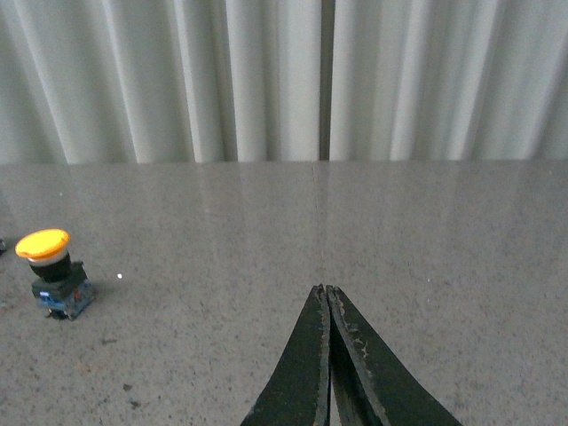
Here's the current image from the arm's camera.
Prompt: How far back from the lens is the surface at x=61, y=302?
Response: 30.0 cm

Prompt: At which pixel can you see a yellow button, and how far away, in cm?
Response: x=52, y=272, 29.1 cm

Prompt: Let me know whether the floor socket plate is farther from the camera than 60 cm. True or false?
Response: I can't tell, because I don't see any floor socket plate.

